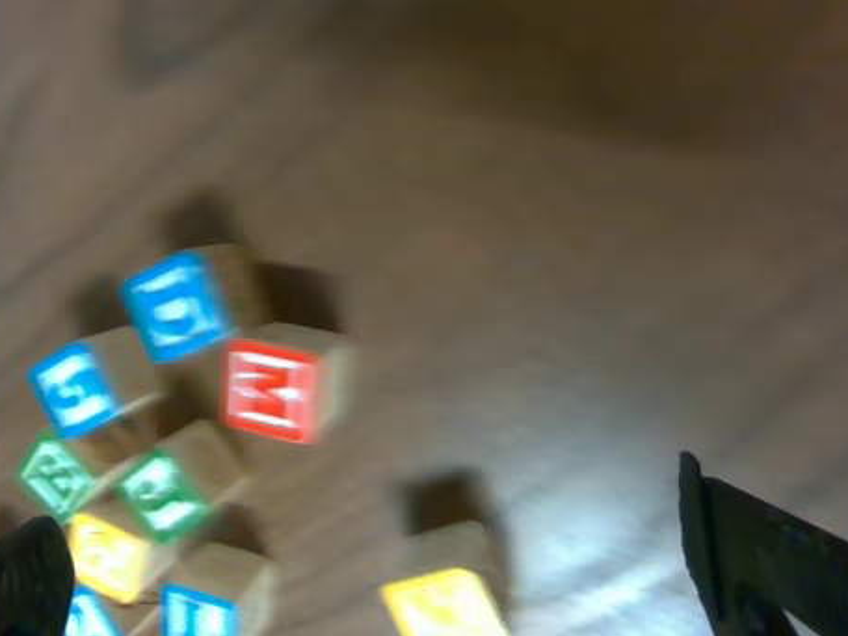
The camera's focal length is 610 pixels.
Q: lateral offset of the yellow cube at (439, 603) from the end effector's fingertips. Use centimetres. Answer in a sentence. That's 2.5 cm to the right.
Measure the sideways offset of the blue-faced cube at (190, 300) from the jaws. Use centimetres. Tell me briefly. Around 5.4 cm to the left.
